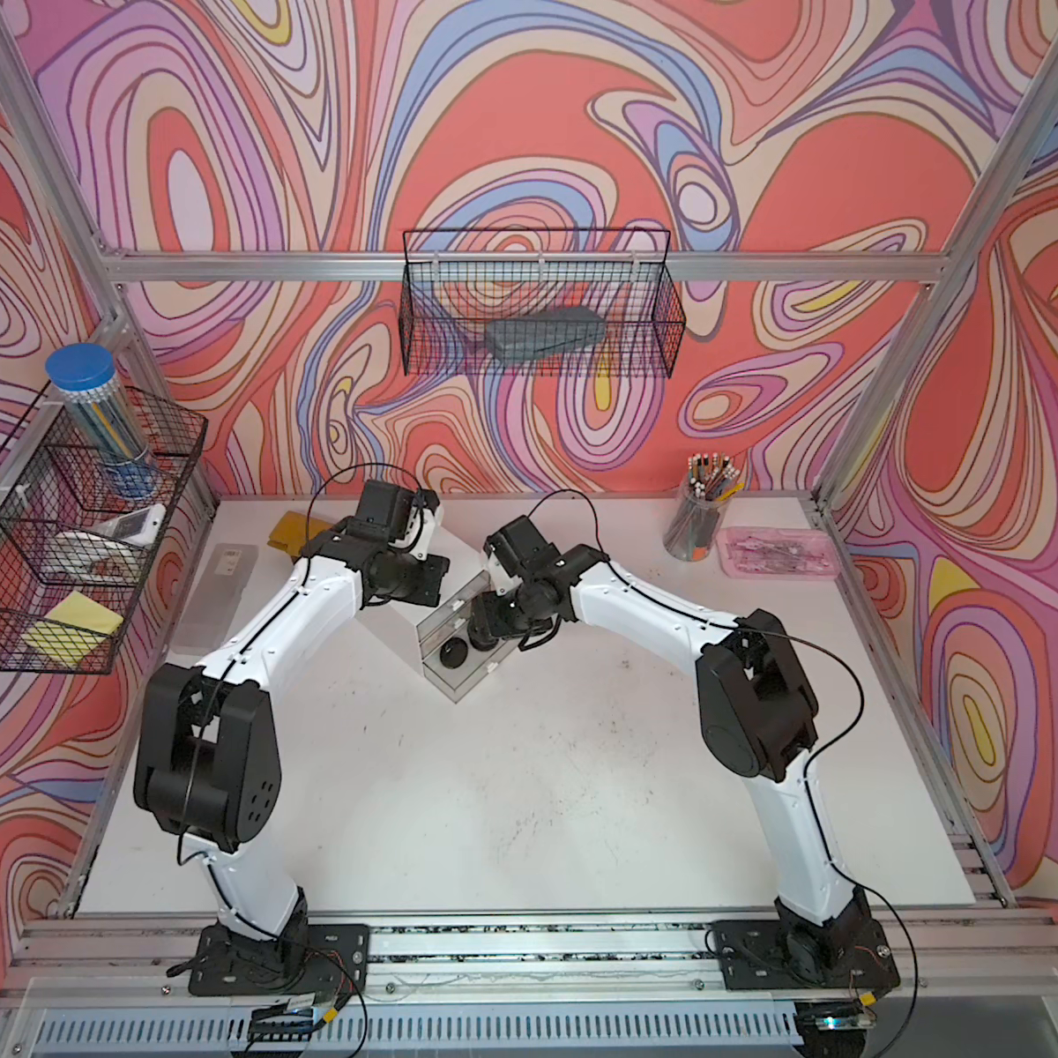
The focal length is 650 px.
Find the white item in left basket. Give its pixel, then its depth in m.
(141, 527), 0.742 m
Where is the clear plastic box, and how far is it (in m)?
(231, 565), 1.090 m
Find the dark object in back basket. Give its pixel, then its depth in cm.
(564, 325), 89.2 cm
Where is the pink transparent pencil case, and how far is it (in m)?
(745, 553), 1.133 m
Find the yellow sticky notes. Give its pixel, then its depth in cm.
(76, 627), 63.7 cm
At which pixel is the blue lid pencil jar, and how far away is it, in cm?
(86, 376), 71.1 cm
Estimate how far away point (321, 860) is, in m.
0.844
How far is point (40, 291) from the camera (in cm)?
81.0
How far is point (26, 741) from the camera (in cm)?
78.7
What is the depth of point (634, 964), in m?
0.759
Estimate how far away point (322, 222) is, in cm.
89.2
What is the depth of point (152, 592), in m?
1.073
